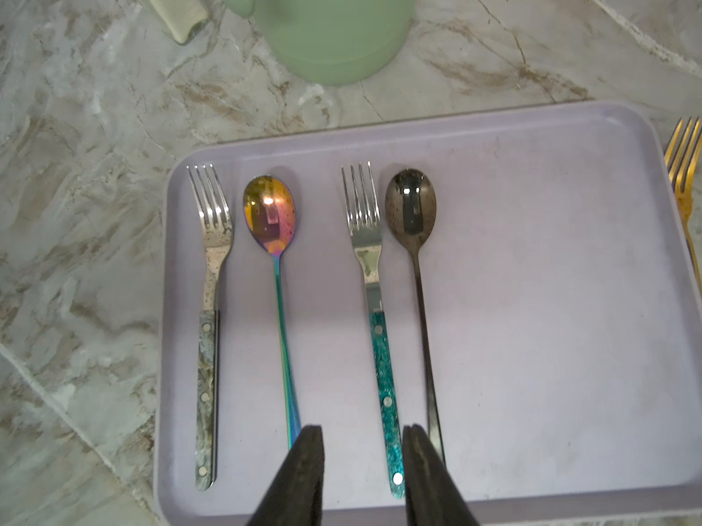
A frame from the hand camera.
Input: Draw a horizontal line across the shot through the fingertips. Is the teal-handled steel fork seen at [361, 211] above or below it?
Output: above
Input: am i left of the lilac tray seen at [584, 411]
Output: yes
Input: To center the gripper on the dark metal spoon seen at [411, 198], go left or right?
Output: right
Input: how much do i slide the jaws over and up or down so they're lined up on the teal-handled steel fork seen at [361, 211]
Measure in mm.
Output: 5 mm to the left, 21 mm up
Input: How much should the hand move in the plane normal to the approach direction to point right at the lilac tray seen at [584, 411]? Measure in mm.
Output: 148 mm to the right, 85 mm down
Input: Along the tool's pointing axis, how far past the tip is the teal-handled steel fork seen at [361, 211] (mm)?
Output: approximately 166 mm
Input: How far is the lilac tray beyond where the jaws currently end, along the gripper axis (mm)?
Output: approximately 76 mm
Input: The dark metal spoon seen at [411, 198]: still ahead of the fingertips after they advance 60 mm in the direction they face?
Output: yes
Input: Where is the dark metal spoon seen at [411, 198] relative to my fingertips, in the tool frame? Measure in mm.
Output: 32 mm to the right, 35 mm up, 150 mm forward
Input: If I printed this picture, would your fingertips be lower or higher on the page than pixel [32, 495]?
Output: higher
